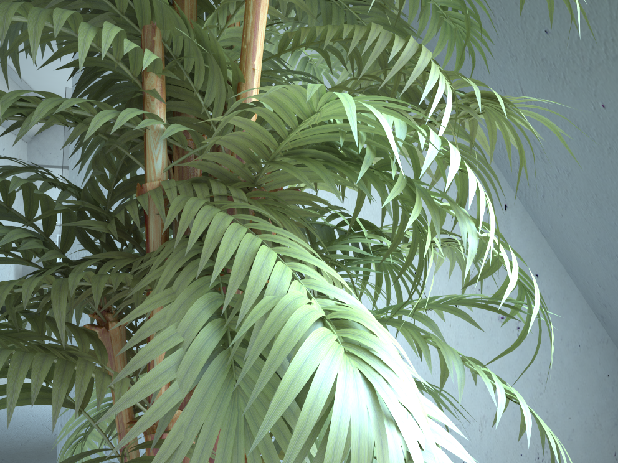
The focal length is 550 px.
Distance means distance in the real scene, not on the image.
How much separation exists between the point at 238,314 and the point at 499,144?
61.3 inches

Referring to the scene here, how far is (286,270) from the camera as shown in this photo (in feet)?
1.31

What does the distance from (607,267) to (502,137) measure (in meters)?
0.51

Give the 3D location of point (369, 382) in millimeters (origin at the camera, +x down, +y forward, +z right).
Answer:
(84, 306, 34)

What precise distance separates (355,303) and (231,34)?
15.9 inches

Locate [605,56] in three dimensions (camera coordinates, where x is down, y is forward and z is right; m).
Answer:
(-0.39, 1.23, 0.66)

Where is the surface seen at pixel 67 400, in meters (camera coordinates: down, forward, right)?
(0.19, 0.64, -0.28)

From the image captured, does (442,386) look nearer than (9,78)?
Yes

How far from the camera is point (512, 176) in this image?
183 centimetres

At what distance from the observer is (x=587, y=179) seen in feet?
5.01

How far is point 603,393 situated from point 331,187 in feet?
6.01

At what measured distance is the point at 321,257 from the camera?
0.59 m

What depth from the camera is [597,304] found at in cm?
186

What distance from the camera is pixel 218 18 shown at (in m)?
0.69

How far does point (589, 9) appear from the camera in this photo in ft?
3.91

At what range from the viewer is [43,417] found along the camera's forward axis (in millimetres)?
1570

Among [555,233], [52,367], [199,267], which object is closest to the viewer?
[199,267]

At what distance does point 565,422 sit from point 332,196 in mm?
1108

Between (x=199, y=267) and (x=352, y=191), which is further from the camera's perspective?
(x=352, y=191)

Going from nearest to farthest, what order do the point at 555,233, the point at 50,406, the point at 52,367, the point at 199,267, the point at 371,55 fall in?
the point at 199,267 → the point at 371,55 → the point at 52,367 → the point at 50,406 → the point at 555,233

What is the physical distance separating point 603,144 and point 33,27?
1.36 meters

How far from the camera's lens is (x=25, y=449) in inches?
61.3

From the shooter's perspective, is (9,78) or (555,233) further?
(555,233)
